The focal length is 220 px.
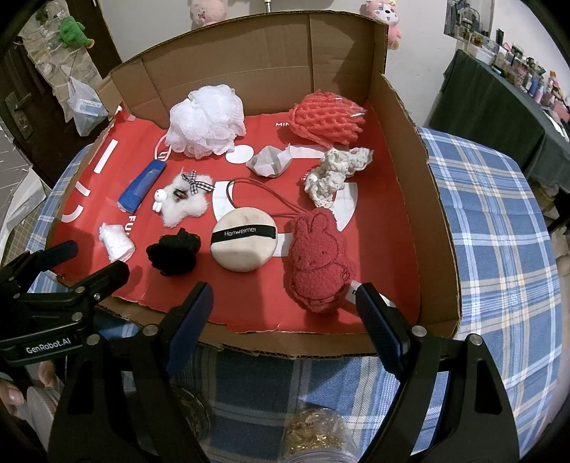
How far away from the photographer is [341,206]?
18.6 cm

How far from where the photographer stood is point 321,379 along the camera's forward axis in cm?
12.2

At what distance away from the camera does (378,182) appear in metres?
0.178

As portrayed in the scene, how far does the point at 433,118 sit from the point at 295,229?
52.39 inches

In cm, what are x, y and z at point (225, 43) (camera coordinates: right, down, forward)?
(-6.4, -20.5, 17.4)

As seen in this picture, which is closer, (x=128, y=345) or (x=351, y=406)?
(x=128, y=345)

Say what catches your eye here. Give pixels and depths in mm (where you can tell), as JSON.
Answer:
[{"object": "open cardboard box", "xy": [403, 150], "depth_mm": 142}, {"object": "checked-cloth counter", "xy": [499, 214]}, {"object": "white bath pouf", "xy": [207, 121], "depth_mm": 195}]

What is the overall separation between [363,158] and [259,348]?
16.3 centimetres

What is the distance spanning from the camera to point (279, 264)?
0.545ft

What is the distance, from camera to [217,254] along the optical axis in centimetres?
16.5

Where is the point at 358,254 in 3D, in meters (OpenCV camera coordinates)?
(0.059, 0.021, 0.163)

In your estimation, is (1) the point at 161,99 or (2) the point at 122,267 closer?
(2) the point at 122,267

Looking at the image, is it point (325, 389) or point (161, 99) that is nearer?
point (325, 389)

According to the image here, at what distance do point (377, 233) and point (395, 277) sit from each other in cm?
4.0

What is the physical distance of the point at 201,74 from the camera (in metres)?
0.210

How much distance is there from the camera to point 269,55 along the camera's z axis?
18.9cm

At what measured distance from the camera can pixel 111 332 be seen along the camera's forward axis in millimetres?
144

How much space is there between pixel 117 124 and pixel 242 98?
19.3cm
